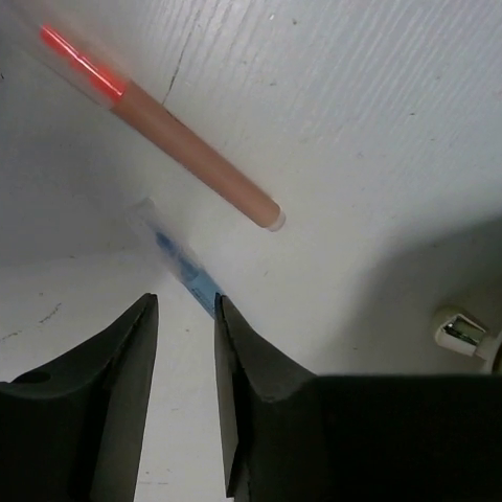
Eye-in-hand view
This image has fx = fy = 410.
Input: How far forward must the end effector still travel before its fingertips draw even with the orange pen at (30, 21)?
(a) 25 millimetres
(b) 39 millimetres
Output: b
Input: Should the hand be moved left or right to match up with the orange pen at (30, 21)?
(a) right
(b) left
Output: b
